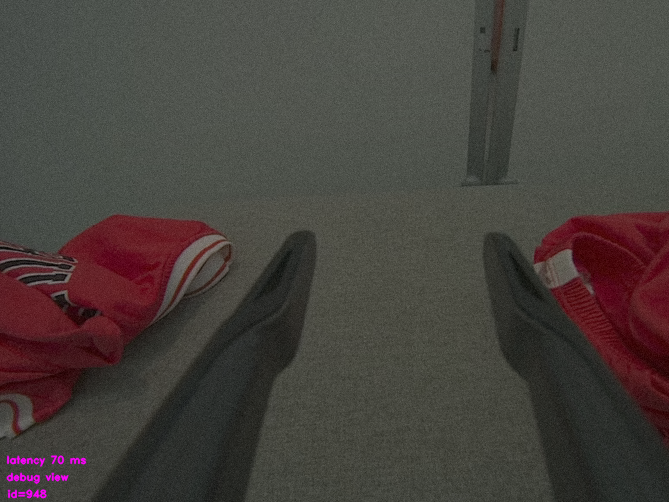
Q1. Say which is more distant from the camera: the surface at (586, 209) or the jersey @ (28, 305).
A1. The surface at (586, 209)

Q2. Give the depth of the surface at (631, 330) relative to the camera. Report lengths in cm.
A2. 20.2 cm

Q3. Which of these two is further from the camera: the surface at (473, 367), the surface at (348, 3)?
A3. The surface at (348, 3)

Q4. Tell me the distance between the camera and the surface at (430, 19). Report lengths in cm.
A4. 62.1 cm

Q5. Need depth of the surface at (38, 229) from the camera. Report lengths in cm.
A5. 89.1 cm

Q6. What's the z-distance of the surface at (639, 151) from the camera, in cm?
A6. 69.6 cm

